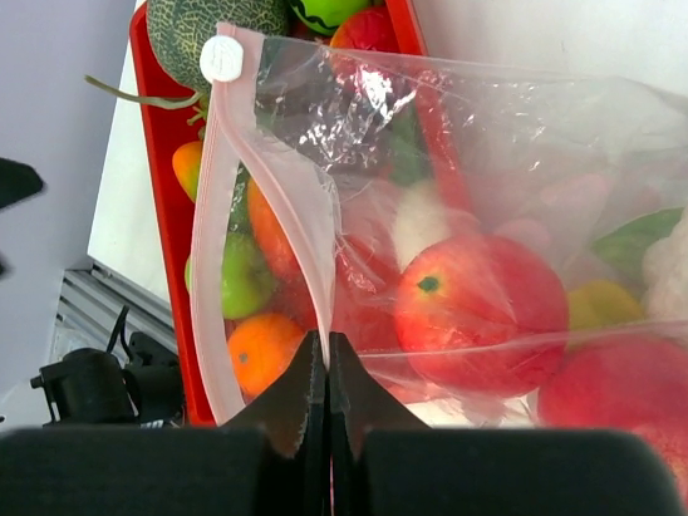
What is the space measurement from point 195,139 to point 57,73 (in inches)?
11.31

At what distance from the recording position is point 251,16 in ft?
1.284

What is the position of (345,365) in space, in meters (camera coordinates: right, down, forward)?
(0.000, 0.025, 0.112)

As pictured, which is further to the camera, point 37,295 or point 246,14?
point 37,295

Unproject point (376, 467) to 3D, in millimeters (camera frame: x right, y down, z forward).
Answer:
(2, 14, 33)

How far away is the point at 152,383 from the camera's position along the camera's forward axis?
51.0 centimetres

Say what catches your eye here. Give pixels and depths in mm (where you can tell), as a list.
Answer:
- red apple (480, 310)
- white slider (222, 58): 170 mm

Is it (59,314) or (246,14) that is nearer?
(246,14)

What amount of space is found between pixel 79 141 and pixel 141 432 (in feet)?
2.542

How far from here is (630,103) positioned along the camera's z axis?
1.049 ft

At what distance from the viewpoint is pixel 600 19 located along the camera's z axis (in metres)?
0.332

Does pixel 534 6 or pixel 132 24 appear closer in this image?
pixel 534 6

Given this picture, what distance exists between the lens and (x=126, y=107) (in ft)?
2.145

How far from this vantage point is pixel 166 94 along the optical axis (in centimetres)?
51.0

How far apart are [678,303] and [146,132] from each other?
0.469 m

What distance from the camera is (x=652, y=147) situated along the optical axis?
314mm

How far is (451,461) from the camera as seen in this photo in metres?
0.032

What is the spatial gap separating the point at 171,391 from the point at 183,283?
0.144 meters
